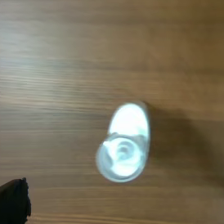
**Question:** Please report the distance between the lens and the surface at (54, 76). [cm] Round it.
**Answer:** Approx. 32 centimeters.

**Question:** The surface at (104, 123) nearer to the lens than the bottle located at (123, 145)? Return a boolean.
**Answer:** False

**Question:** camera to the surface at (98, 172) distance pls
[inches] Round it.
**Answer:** Approx. 12 inches.

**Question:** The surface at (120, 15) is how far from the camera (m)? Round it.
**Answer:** Approx. 0.30 meters.

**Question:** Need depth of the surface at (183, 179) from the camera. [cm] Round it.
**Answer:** Approx. 30 centimeters.

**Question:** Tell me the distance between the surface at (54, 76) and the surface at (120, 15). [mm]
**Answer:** Approx. 102 millimeters.

